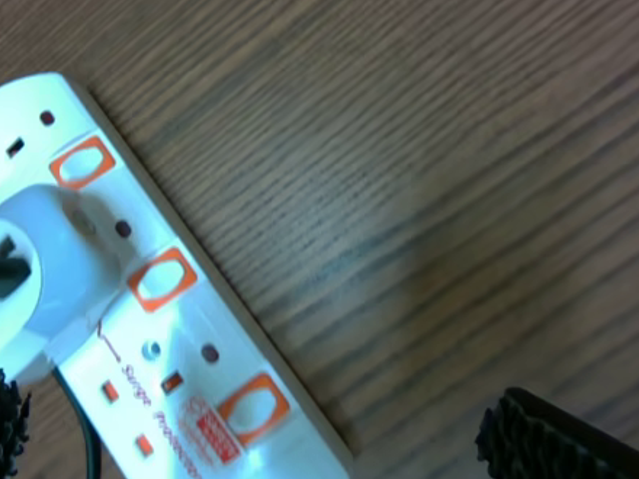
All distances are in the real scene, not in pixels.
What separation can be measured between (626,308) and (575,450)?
114 mm

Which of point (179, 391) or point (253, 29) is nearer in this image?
point (179, 391)

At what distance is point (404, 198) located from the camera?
18.0 centimetres

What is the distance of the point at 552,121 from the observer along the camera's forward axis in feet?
0.579

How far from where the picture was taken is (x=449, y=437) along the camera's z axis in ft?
0.569

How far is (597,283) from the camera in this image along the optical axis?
0.565 ft

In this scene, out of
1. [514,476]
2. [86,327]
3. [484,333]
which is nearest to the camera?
[514,476]

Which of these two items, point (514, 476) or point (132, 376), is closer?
point (514, 476)

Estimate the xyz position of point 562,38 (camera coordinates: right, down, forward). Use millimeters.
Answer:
(86, -72, 178)

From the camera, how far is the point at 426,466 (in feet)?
0.570

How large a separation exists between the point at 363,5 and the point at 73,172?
12.9cm

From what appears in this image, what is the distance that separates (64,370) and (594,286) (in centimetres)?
19.1

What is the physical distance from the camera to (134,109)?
0.636 ft

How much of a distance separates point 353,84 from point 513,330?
107mm

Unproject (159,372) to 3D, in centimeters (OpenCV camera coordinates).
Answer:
(-5.7, 4.7, 16.2)

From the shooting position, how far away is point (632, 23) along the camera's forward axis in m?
0.176

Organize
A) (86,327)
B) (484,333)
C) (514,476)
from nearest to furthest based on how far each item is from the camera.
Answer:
1. (514,476)
2. (86,327)
3. (484,333)

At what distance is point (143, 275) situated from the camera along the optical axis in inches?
6.43

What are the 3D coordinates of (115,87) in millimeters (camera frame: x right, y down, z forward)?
(-89, -66, 195)

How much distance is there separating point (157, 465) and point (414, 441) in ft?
0.302

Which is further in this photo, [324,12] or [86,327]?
[324,12]

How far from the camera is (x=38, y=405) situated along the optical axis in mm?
192

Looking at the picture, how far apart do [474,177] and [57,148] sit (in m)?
0.156
